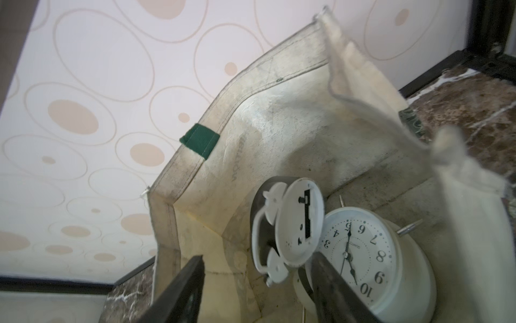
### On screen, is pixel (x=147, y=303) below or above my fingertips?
below

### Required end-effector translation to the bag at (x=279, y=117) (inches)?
1.1 in to the right / 1.1 in up / 7.1 in forward

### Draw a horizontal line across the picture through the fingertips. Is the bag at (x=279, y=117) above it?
yes

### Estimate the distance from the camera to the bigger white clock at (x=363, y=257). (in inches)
around 7.1 in

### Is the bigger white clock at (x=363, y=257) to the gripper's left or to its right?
right

